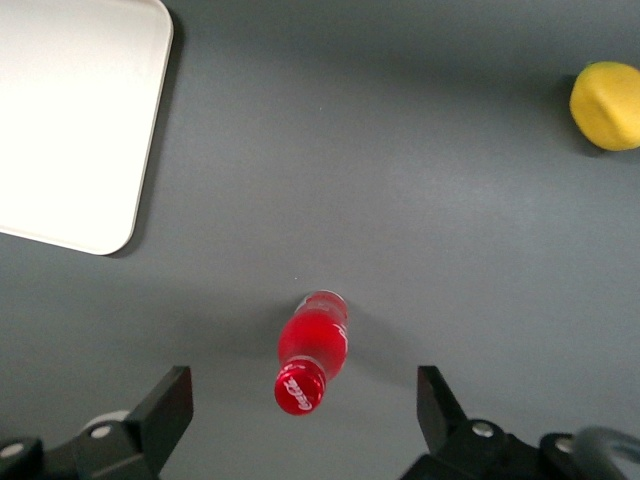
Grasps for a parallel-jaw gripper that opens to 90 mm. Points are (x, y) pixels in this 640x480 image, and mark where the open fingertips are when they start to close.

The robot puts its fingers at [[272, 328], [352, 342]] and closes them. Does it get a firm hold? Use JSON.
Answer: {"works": false, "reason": "slips"}

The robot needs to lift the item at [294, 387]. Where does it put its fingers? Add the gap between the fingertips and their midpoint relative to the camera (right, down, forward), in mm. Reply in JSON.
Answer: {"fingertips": [[264, 361], [343, 381]], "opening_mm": 50, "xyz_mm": [-13, 81, 237]}

